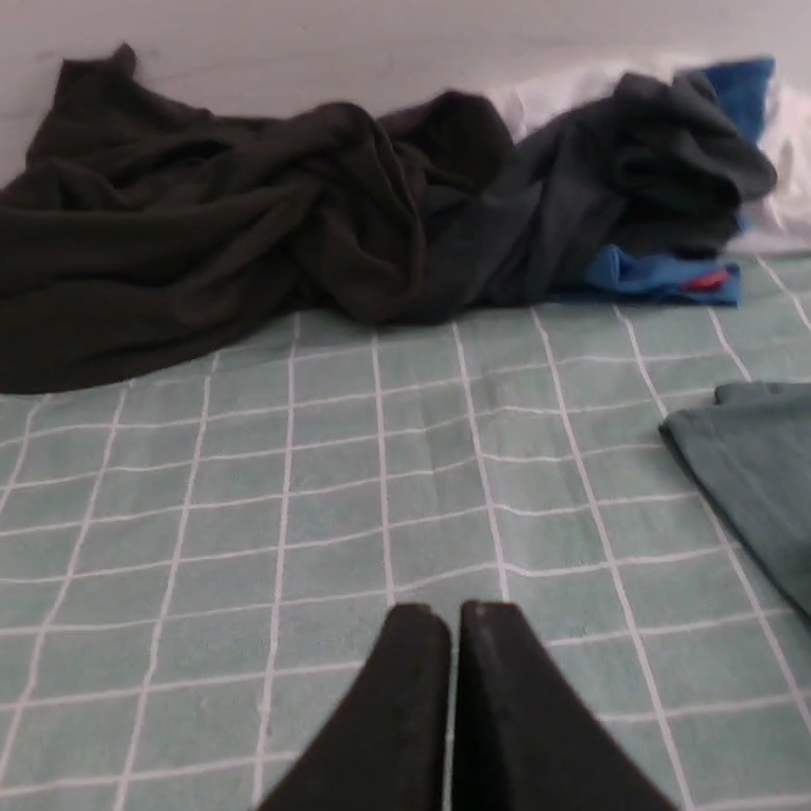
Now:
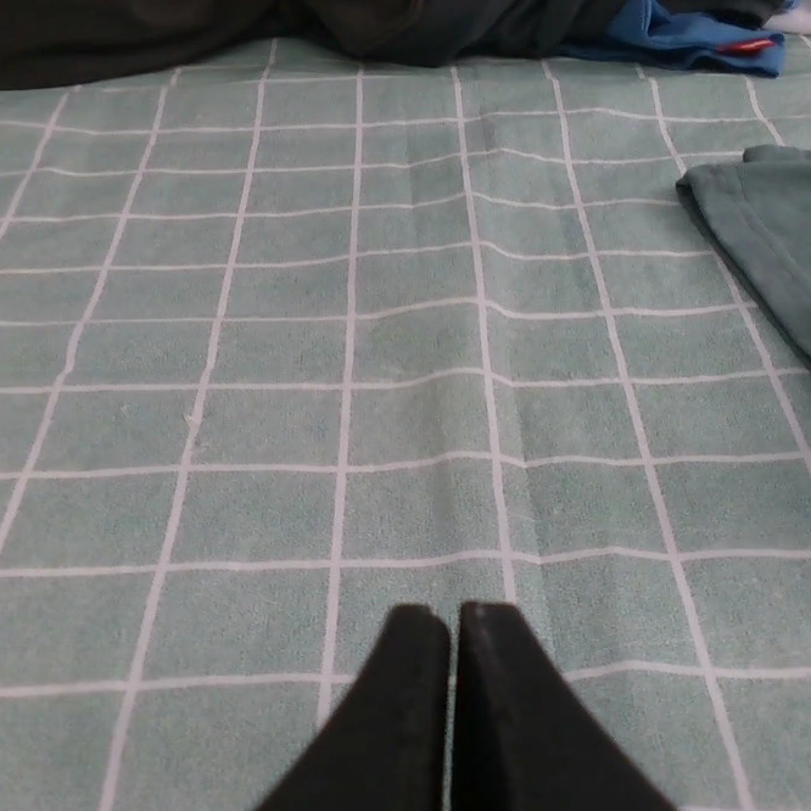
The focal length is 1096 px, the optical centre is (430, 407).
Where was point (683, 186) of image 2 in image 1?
[665, 430]
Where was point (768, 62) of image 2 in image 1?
[728, 294]
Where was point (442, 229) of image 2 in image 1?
[460, 492]
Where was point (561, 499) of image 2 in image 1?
hidden
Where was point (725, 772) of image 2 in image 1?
out of view
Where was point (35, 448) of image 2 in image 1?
[132, 750]
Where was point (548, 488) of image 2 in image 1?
hidden
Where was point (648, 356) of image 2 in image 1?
[651, 605]
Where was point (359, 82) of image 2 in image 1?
[374, 351]
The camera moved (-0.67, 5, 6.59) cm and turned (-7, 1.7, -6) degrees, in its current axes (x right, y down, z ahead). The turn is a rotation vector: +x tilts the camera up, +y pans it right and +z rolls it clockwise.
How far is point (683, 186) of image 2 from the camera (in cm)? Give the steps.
In image 1: (665, 430)
Lens distortion: small
Without the rotation = (665, 430) rotated by (7, -1.7, 6) degrees = (635, 319)
Disparity in y = 319 - 186 = 133 px
Pixels from centre = 319 - 407 = -88 px
Depth = (focal length * move down - pixels from centre * move ahead) / disparity = (1096 * 5 - (-88) * 6.59) / 133 = (5480 - (-579.92)) / 133 = 6059.92 / 133 = 45.6 cm
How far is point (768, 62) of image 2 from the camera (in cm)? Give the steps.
In image 1: (728, 294)
Lens distortion: small
Without the rotation = (728, 294) rotated by (7, -1.7, 6) degrees = (716, 189)
Disparity in y = 189 - 62 = 127 px
Pixels from centre = 189 - 407 = -218 px
Depth = (focal length * move down - pixels from centre * move ahead) / disparity = (1096 * 5 - (-218) * 6.59) / 127 = (5480 - (-1436.62)) / 127 = 6916.62 / 127 = 54.5 cm
